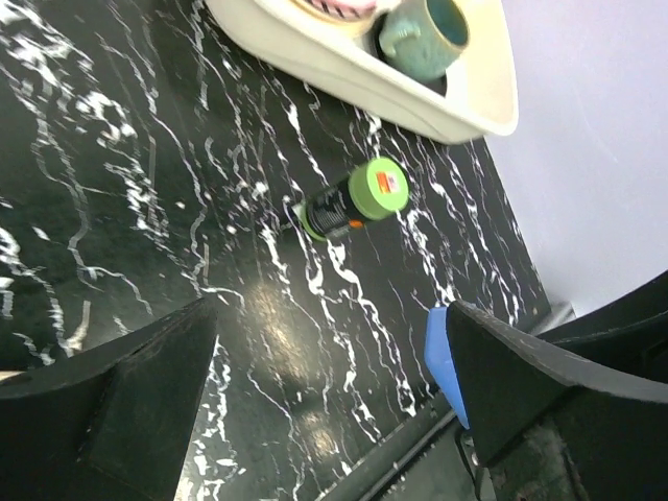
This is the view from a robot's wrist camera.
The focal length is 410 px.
Operator: How far are the fingers' ends from the green pill bottle? Reply in plain English.
Robot: Right now, the green pill bottle is 20.4 cm from the gripper tips.
